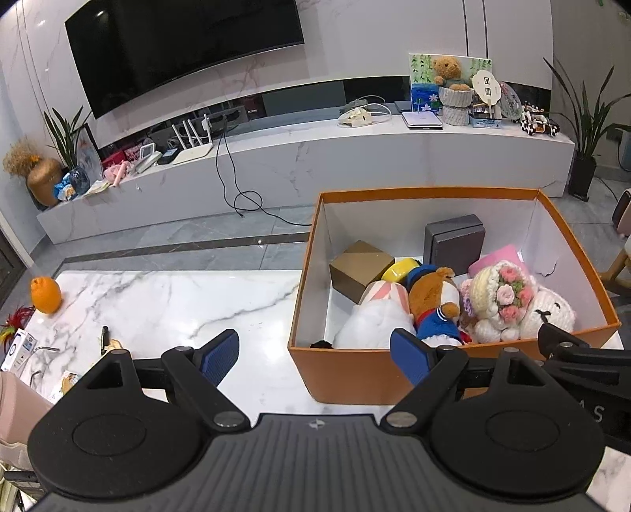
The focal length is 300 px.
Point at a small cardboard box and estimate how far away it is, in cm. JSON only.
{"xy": [362, 264], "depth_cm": 34.8}
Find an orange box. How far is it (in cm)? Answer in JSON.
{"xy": [391, 219], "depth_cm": 35.9}
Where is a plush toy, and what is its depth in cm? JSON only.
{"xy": [448, 70], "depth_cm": 91.4}
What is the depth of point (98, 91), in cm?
102.9
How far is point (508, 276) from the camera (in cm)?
21.8
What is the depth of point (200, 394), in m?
0.069
